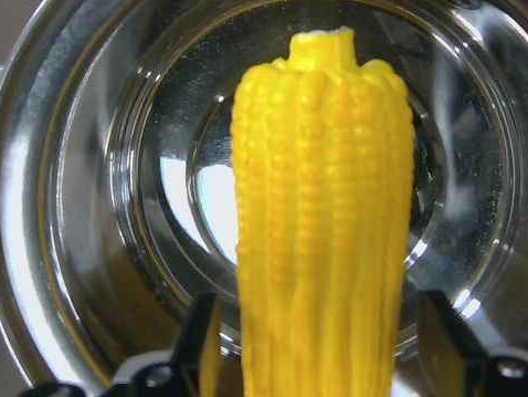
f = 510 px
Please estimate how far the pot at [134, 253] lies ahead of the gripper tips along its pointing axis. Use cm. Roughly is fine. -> 9 centimeters
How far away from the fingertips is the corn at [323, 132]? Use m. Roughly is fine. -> 0.06 meters
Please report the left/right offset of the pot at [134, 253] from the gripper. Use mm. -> 84 millimeters left
